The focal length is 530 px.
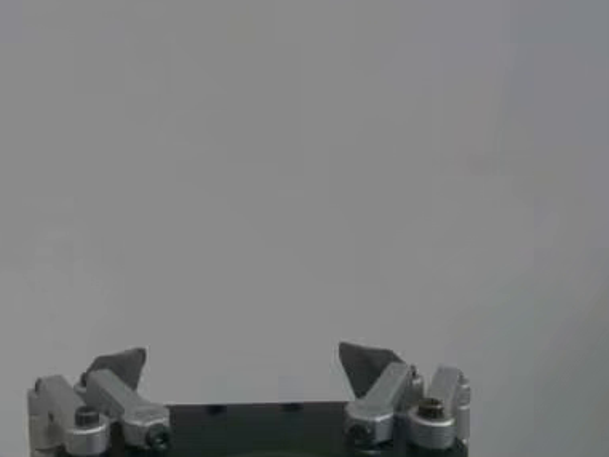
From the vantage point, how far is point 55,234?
39.8 cm

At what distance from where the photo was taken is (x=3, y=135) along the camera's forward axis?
37.9 cm

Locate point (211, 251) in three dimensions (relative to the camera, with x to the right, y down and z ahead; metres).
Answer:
(-0.073, 0.018, 0.404)

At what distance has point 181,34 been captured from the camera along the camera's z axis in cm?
36.8

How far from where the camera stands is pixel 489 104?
387 millimetres

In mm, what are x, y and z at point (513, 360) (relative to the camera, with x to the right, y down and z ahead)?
(160, 103, 430)

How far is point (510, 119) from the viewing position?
38.9 cm

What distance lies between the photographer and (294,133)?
386 millimetres

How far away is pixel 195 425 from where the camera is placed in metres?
0.156

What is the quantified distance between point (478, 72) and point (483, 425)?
0.274 metres

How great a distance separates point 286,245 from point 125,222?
0.416 feet

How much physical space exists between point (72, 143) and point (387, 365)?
0.300 m

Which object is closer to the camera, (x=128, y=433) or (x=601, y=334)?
(x=128, y=433)

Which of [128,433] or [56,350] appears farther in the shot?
[56,350]

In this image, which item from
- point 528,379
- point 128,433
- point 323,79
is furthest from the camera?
point 528,379

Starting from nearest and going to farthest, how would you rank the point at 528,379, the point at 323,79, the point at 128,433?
the point at 128,433 → the point at 323,79 → the point at 528,379

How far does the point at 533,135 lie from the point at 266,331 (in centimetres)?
24.0

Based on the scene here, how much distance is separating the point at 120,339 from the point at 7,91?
0.213 meters

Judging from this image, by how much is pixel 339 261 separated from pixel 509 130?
5.87 inches

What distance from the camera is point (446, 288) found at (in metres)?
0.415

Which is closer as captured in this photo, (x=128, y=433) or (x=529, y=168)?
(x=128, y=433)

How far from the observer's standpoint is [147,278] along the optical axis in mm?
408

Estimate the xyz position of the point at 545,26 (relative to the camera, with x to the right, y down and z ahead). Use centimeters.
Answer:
(15.8, -13.4, 37.7)
